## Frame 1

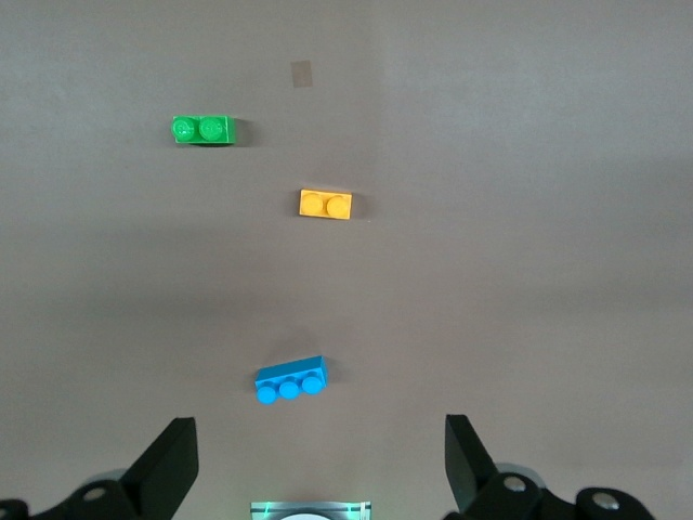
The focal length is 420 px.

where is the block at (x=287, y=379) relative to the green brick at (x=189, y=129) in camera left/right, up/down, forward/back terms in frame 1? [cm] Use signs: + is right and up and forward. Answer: (9.9, -31.1, 9.5)
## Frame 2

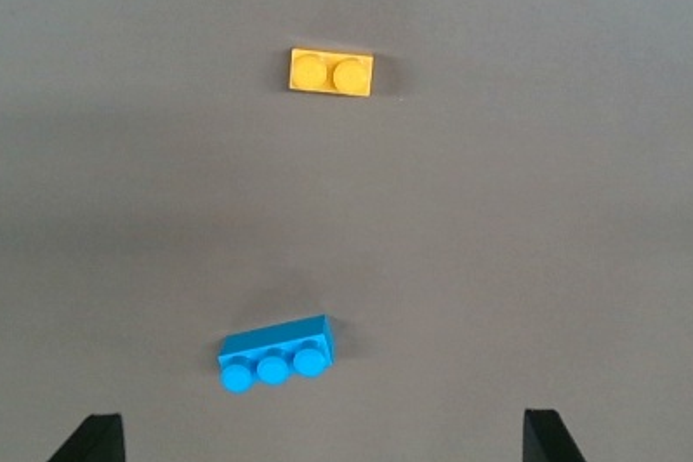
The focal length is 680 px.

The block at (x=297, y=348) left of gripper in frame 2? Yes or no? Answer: yes
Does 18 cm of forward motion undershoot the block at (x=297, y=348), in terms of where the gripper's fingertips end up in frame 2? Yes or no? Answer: yes
